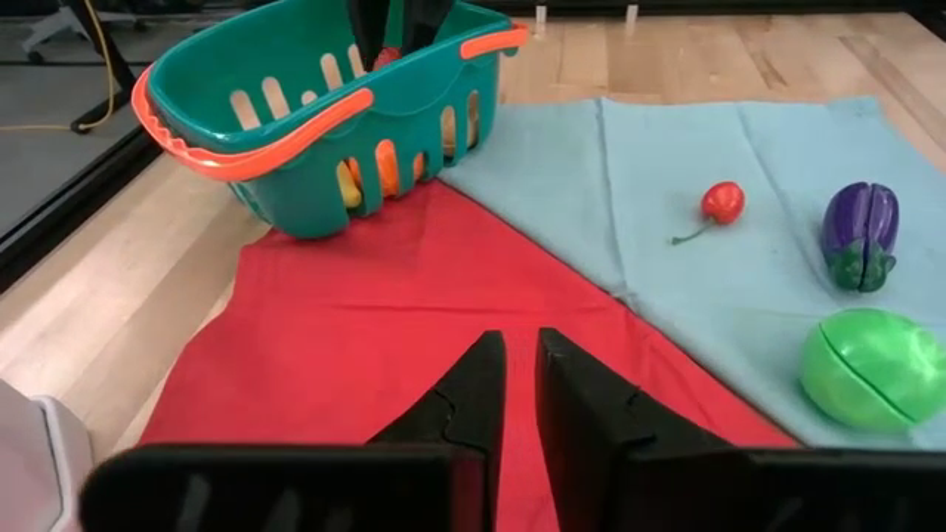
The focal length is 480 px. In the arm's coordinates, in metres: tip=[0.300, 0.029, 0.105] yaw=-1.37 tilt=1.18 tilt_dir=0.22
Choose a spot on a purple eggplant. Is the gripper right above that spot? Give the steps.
Purple eggplant: at (862, 216)
Where the gripper would land: (520, 522)
Offset right in the image ~ 0.194 m
Offset up in the image ~ 0.142 m
Image right, in the arm's axes = (cos(yaw), sin(yaw)) = (cos(-1.37), sin(-1.37)) = (0.199, -0.980)
Image up, in the arm's axes = (-sin(yaw), cos(yaw)) = (0.980, 0.199)
Move = offset right * image right + offset up * image up = 0.194 * (0.199, -0.980) + 0.142 * (0.980, 0.199) = (0.178, -0.162) m
New position = tip + move = (0.300, 0.029) + (0.178, -0.162) = (0.478, -0.133) m
Distance to move = sqrt(0.178**2 + (-0.162)**2) = 0.241 m
Lined up (within 0.02 m)? 0.241 >= 0.02, so no
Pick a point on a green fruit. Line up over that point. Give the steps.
Green fruit: at (872, 356)
Where the gripper would land: (520, 522)
Offset right in the image ~ 0.140 m
Offset up in the image ~ 0.045 m
Image right, in the arm's axes = (cos(yaw), sin(yaw)) = (cos(-1.37), sin(-1.37)) = (0.199, -0.980)
Image up, in the arm's axes = (-sin(yaw), cos(yaw)) = (0.980, 0.199)
Move = offset right * image right + offset up * image up = 0.140 * (0.199, -0.980) + 0.045 * (0.980, 0.199) = (0.072, -0.128) m
New position = tip + move = (0.300, 0.029) + (0.072, -0.128) = (0.372, -0.099) m
Distance to move = sqrt(0.072**2 + (-0.128)**2) = 0.147 m
Lined up before the move (within 0.02 m)? 0.147 >= 0.02, so no
